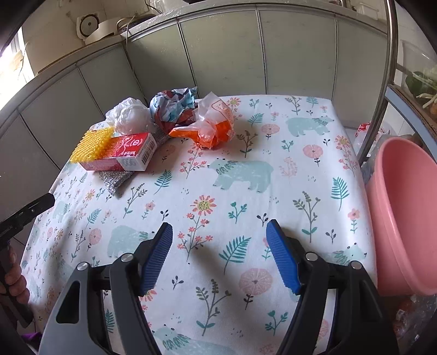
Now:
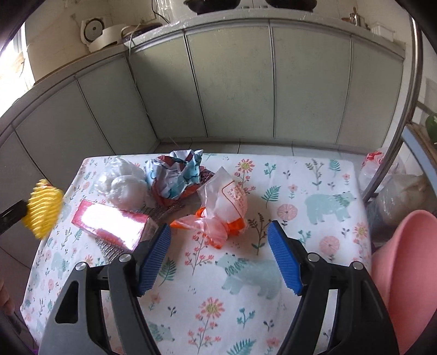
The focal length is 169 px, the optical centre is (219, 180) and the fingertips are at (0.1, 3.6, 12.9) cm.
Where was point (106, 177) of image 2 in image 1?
[116, 109]
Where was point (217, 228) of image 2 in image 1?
[207, 129]
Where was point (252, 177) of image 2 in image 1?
[239, 109]
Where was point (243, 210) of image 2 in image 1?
[229, 117]
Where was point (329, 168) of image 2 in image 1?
[307, 101]
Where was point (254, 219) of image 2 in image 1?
[242, 134]
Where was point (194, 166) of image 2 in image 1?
[189, 97]
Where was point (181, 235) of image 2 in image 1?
[178, 151]
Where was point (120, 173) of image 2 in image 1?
[128, 103]
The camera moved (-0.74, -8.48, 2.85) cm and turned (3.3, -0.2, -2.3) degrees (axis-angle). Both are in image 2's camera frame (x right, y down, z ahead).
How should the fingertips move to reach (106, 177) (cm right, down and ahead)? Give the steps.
In image 1: (116, 109)
Lens distortion: too large to triangulate
Depth by eye ≈ 15.6 cm
Right of the camera ≈ -12.5 cm
Down from the camera ≈ -0.3 cm
Offset = (right, down, depth) - fingertips = (-12.5, -0.3, 15.6) - (0.1, 3.6, 12.9) = (-12.6, -3.9, 2.7) cm
Between the fingers? no
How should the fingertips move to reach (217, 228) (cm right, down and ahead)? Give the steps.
In image 1: (207, 129)
Lens distortion: small
Without the rotation = (207, 129) rotated by (-3.3, 0.2, 2.3) degrees = (210, 139)
Parallax in y = 139 - 228 = -89 px
Pixels from centre = 139 - 180 = -41 px
Depth = (focal length * move down - pixels from centre * move ahead) / parallax = (169 * (-8.48) - (-41) * 2.85) / (-89) = (-1433.12 - (-116.85)) / (-89) = -1316.27 / (-89) = 14.8 cm
Right of the camera = (x - centre x) * depth / focal length = (217 - 219) * 14.8 / 169 = -0.2 cm
Down from the camera = (y - centre y) * depth / focal length = (228 - 180) * 14.8 / 169 = 4.2 cm
Offset = (right, down, depth) - fingertips = (-0.2, 4.2, 14.8) - (0.1, 3.6, 12.9) = (-0.3, 0.6, 1.9) cm
Between the fingers? no
